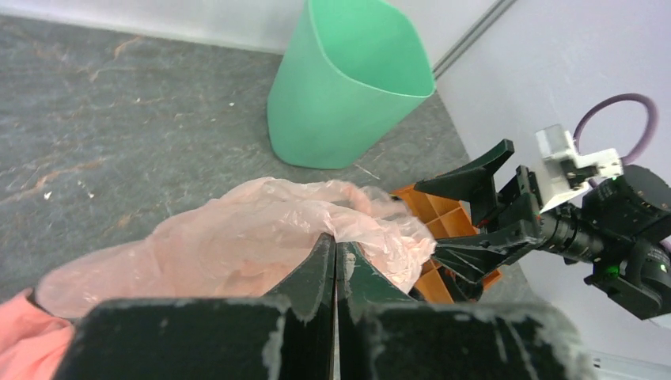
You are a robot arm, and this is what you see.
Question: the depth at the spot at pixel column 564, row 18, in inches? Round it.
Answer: around 30 in

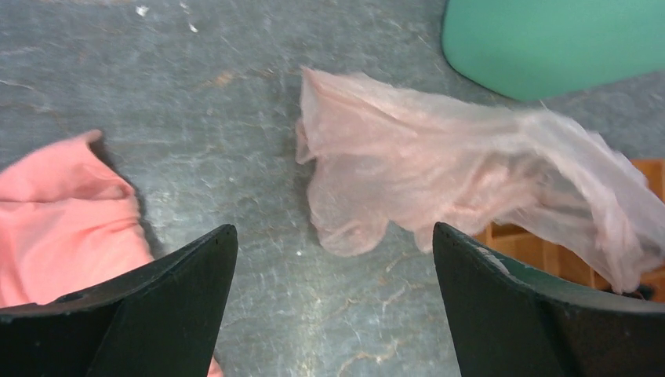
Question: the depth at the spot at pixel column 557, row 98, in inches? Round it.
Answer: around 20 in

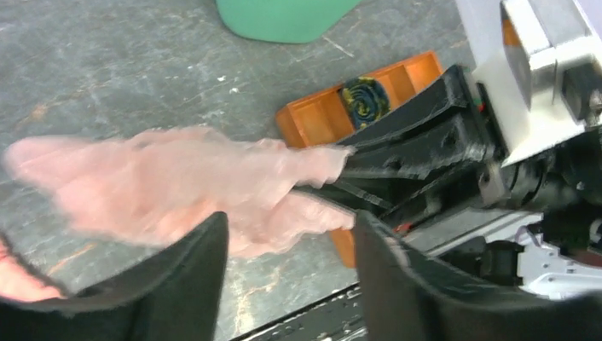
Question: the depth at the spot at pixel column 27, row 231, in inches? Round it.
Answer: around 15 in

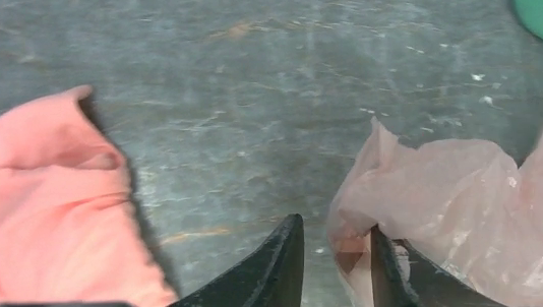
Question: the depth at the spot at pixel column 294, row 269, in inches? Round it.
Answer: around 4 in

